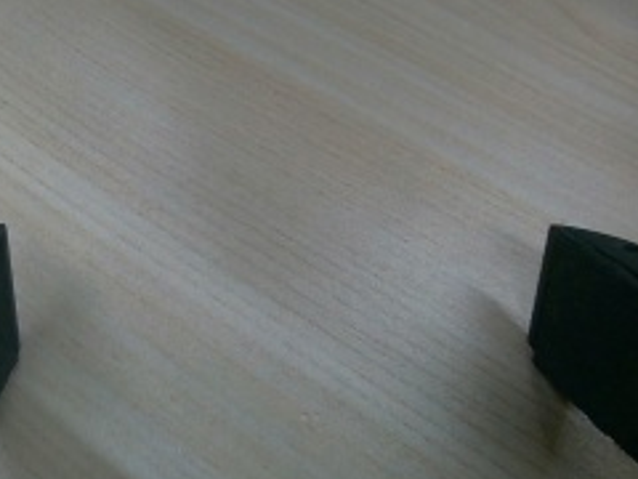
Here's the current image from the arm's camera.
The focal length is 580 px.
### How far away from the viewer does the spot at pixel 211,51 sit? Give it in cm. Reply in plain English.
From the viewpoint of this photo, the spot at pixel 211,51 is 12.6 centimetres away.

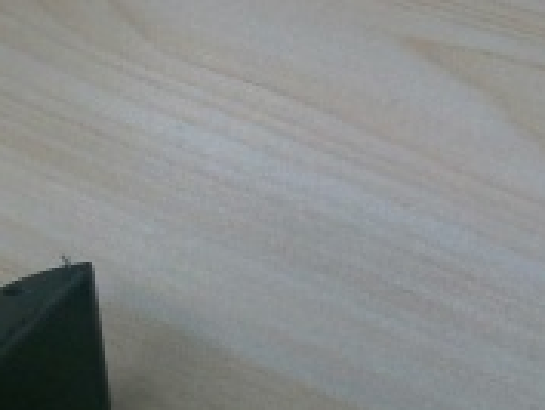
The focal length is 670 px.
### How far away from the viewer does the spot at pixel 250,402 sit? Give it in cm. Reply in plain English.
From the viewpoint of this photo, the spot at pixel 250,402 is 9.8 centimetres away.

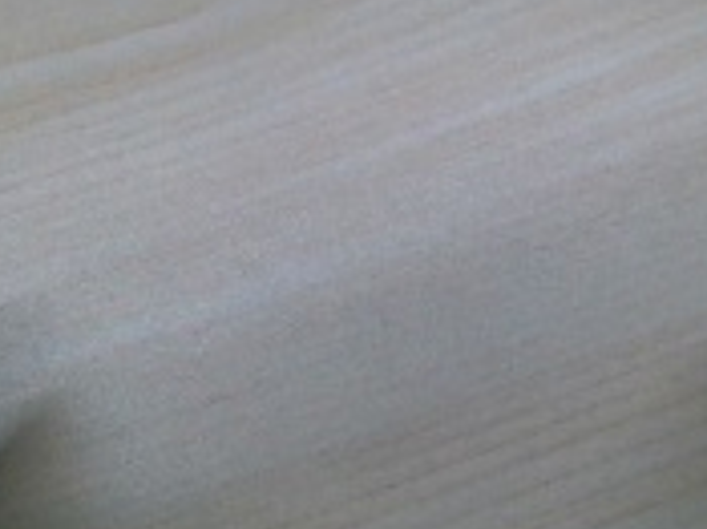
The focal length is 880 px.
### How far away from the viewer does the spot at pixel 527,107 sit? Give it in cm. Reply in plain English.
From the viewpoint of this photo, the spot at pixel 527,107 is 12.3 centimetres away.

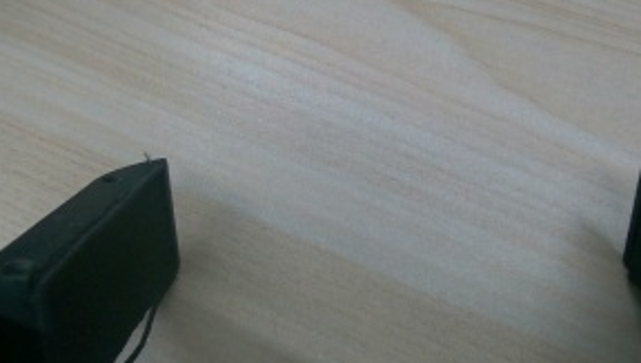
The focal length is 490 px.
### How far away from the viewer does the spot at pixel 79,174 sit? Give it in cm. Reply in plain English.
From the viewpoint of this photo, the spot at pixel 79,174 is 11.2 centimetres away.

